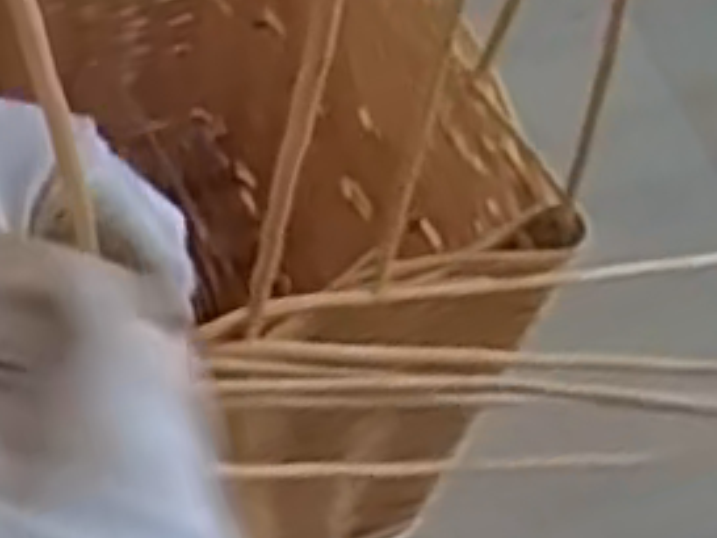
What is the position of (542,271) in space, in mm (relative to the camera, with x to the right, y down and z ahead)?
(59, 1, 514)

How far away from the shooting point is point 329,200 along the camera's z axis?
690 millimetres

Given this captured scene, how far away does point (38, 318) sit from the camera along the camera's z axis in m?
0.323

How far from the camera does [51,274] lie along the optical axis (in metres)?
0.330

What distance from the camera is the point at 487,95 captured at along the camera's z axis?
535 mm

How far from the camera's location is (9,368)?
323 mm

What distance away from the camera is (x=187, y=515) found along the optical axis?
1.044ft

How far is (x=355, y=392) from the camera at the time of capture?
49.4 centimetres

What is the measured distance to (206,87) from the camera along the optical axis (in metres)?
0.885

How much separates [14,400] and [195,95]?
1.920 ft

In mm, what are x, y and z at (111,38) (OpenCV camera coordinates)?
(-132, -124, 813)

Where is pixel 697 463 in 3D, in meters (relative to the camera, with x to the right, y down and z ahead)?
(0.175, 0.101, 0.845)

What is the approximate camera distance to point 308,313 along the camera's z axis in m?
0.494
